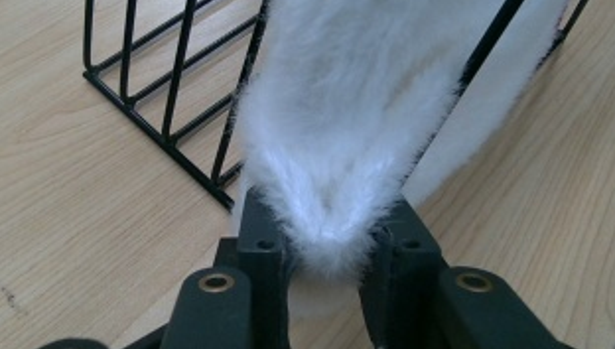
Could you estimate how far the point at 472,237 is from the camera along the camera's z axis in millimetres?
177

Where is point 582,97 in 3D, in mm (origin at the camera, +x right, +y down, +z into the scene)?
(134, -37, 219)

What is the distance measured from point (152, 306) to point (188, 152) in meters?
0.069

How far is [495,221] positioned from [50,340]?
178 mm

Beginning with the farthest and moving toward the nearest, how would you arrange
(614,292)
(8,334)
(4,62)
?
1. (4,62)
2. (614,292)
3. (8,334)

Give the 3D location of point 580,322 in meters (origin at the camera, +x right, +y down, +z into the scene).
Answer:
(0.100, 0.054, 0.162)

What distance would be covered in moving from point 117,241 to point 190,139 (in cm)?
5.6

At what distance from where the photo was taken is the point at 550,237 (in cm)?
17.9

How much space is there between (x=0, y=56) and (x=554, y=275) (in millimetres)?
279

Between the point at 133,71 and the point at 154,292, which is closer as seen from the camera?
the point at 154,292

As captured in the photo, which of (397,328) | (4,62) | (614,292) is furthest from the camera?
(4,62)

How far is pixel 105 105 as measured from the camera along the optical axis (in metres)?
0.201

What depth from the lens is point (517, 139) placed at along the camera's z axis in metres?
0.204

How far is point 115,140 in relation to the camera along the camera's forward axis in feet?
0.625

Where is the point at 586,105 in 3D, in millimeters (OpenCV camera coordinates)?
(134, -33, 217)

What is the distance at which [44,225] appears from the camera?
16.7 centimetres

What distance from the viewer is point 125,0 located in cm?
24.2

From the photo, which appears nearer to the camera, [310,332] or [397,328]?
[397,328]

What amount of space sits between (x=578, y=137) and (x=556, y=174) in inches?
1.02

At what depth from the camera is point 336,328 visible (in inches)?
6.08

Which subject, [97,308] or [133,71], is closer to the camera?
[97,308]

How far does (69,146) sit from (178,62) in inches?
2.49

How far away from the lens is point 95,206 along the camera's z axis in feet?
0.568
